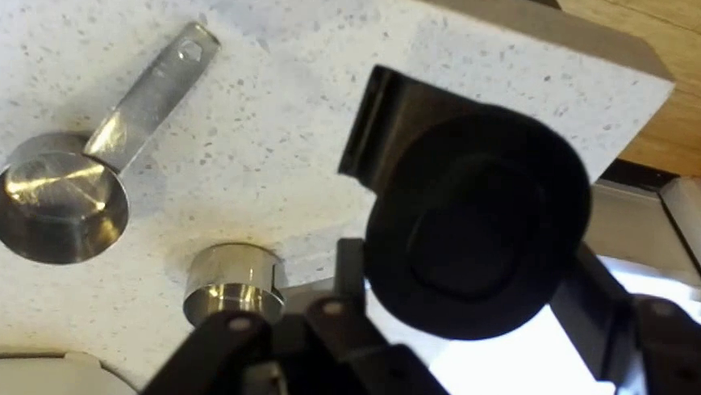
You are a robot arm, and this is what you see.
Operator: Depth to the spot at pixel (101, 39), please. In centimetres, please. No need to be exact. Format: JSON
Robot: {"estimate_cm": 23}
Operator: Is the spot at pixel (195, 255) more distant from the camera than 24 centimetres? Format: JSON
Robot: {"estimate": true}
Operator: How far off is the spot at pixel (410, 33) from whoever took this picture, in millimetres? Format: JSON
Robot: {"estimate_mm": 239}
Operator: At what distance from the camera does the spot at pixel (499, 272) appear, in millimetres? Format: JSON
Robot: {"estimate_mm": 153}
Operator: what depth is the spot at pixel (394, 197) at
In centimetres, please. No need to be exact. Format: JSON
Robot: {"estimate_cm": 15}
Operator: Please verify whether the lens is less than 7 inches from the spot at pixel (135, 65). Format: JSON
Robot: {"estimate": false}
